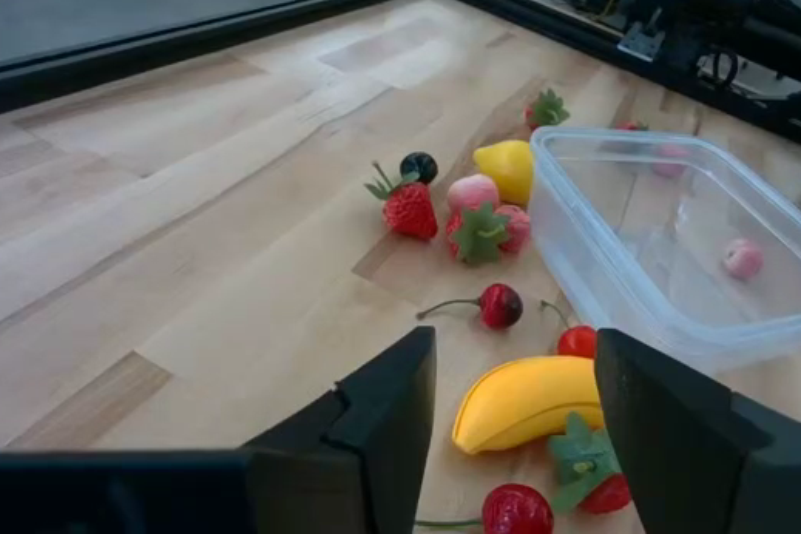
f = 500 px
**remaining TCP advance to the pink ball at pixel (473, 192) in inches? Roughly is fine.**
8

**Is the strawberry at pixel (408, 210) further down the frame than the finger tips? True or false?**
False

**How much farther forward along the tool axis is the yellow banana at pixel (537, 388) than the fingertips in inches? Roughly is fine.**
3

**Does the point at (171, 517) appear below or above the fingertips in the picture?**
Below

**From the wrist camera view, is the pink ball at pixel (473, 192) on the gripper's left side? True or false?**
True

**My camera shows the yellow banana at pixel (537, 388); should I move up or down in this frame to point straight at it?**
down

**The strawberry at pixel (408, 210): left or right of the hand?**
left

